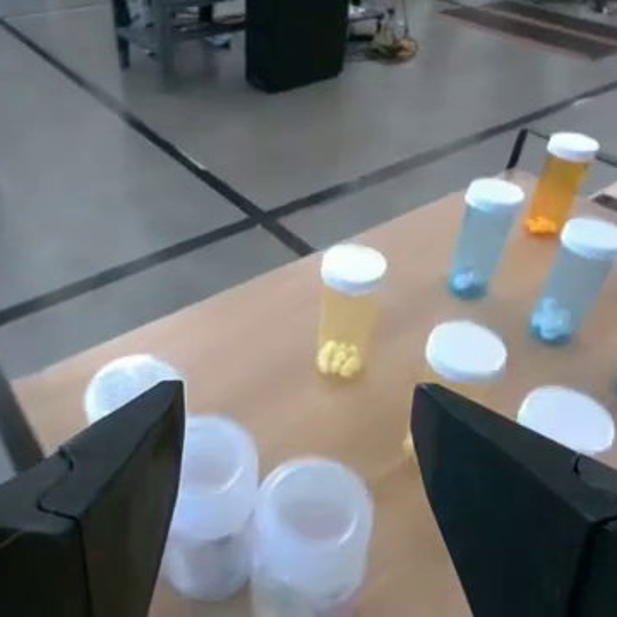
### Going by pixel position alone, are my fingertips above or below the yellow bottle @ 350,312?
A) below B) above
A

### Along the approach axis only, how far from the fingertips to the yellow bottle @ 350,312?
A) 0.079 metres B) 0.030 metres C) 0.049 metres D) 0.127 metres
D

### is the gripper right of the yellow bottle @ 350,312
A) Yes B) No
B

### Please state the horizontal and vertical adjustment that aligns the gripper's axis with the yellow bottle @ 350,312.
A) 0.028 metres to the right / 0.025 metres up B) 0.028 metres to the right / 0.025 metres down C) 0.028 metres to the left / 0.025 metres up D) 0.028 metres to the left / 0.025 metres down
B

